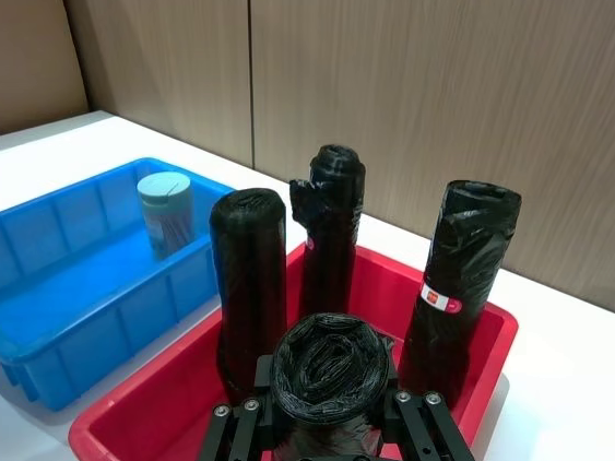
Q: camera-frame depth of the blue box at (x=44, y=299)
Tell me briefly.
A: That's 0.389 m.
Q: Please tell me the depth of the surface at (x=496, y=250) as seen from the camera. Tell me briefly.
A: The surface at (x=496, y=250) sits about 0.257 m away.
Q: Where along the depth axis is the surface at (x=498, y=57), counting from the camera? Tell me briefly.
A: Estimated at 0.381 m.
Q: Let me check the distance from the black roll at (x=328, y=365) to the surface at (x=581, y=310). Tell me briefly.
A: About 0.388 m.
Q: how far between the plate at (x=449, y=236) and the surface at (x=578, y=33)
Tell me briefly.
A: I can't find the plate in this picture.
